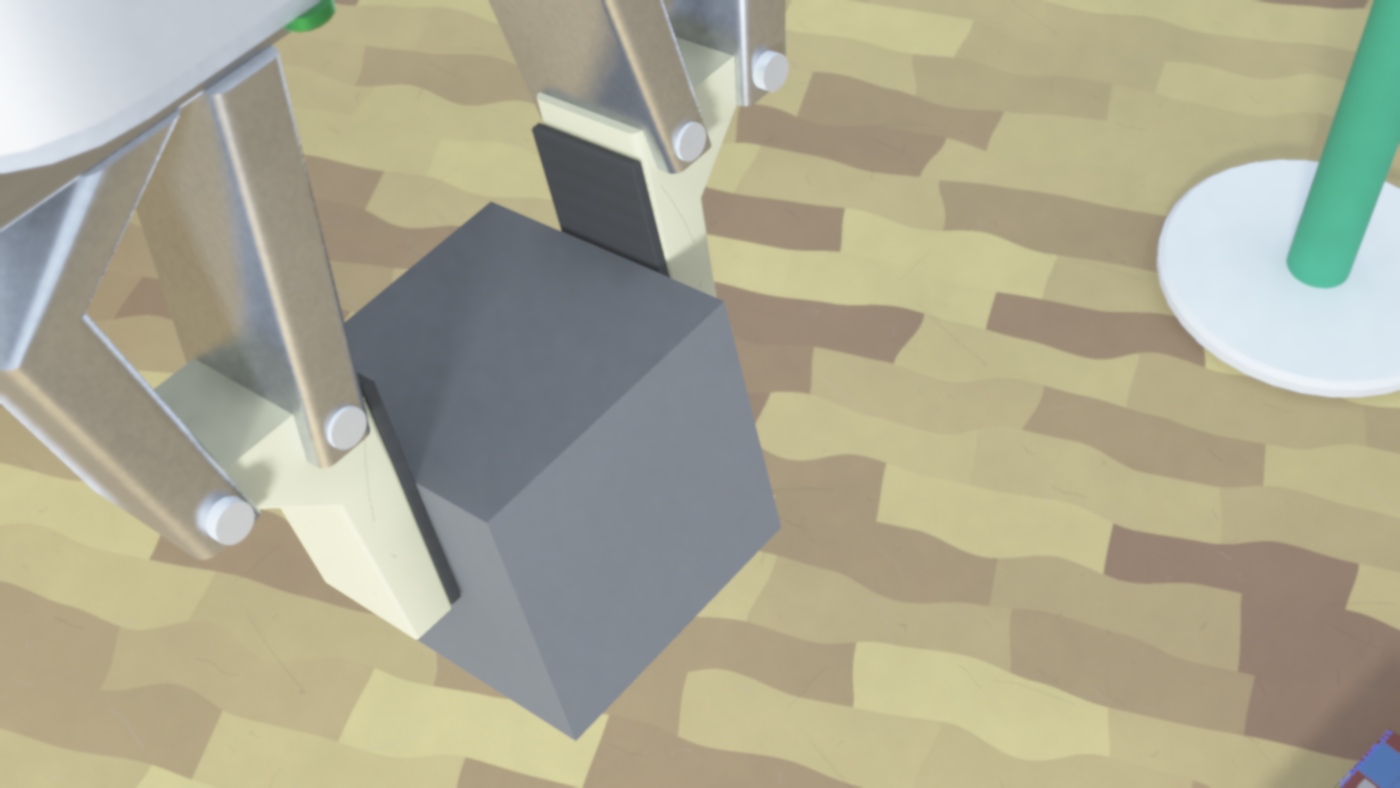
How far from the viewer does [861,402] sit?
2.221 feet

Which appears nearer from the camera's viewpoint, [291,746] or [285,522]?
[291,746]

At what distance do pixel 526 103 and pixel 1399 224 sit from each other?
1.107 feet

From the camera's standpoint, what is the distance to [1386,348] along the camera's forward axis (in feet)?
2.237

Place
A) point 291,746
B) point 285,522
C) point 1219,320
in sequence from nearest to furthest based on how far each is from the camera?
point 291,746
point 285,522
point 1219,320

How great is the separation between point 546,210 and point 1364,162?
0.294 meters

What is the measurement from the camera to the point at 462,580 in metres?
0.220

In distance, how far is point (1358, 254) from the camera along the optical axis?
0.711m

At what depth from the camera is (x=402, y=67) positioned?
2.586ft

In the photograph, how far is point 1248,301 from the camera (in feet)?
2.283

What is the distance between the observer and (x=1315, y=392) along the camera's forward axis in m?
0.675

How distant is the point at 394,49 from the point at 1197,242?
0.330m

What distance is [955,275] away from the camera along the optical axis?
0.715 metres

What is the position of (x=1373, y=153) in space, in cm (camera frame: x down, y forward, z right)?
(-8.0, 64.8, 22.5)

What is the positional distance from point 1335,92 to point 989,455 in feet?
0.789

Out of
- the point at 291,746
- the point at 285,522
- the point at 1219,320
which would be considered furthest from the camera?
the point at 1219,320

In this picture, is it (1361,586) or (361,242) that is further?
(361,242)

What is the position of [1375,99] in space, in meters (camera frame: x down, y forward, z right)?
(-0.096, 0.631, 0.220)

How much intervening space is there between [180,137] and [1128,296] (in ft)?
1.867

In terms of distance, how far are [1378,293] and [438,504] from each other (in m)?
0.562

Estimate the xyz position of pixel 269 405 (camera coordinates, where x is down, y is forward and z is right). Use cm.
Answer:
(0.1, 19.4, -4.3)

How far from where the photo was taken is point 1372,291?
699 millimetres
